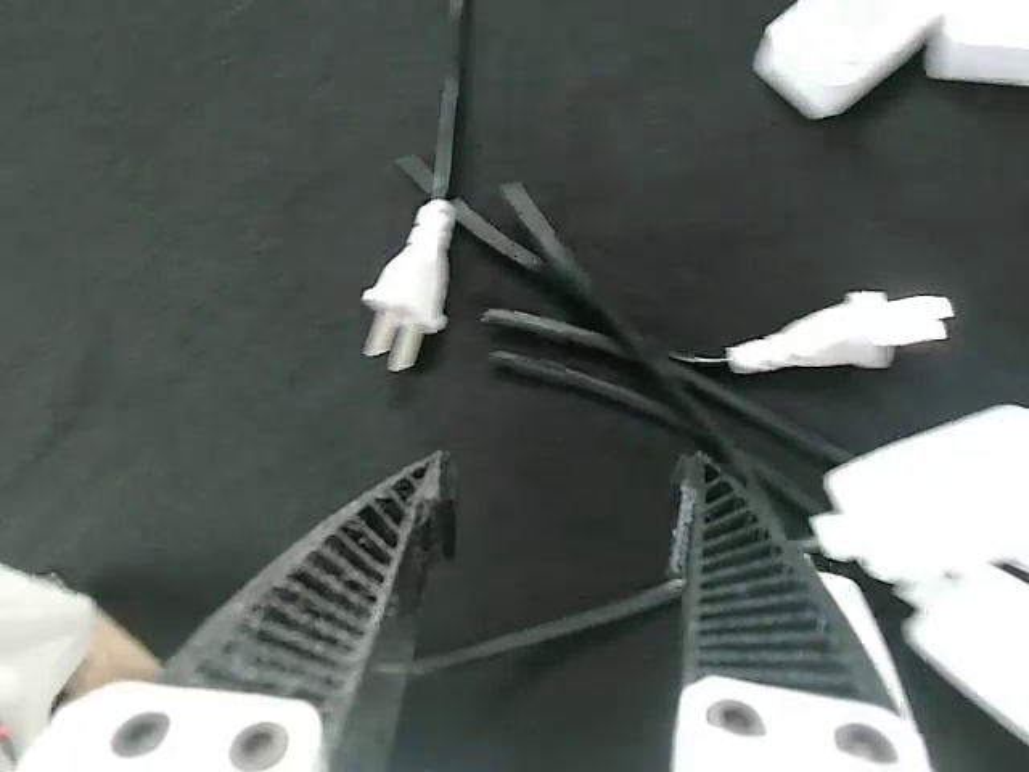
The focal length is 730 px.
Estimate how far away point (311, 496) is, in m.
0.226
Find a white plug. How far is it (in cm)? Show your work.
Position in the image: (405, 298)
Opposite edges: (373, 355), (451, 237)
Size in pixels = sqrt((451 - 373)^2 + (355 - 237)^2) = 141 px
Actual size ≈ 4.5 cm
Depth = focal length * actual size / size in pixels = 730 * 4.5 / 141 = 23.3 cm
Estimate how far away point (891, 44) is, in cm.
22.0
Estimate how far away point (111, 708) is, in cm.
7.5
